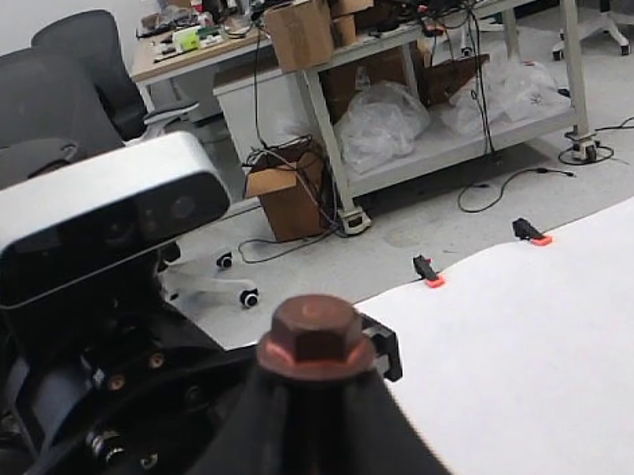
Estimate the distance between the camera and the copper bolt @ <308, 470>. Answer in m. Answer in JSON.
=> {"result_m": 0.11}
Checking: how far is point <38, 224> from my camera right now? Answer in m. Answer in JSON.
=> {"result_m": 0.17}
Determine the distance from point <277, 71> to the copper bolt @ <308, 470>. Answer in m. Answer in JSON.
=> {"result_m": 2.99}
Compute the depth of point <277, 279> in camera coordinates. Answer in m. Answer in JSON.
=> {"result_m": 2.65}
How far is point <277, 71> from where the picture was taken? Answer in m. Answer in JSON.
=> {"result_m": 2.99}
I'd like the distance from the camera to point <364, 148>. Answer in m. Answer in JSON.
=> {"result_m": 2.85}
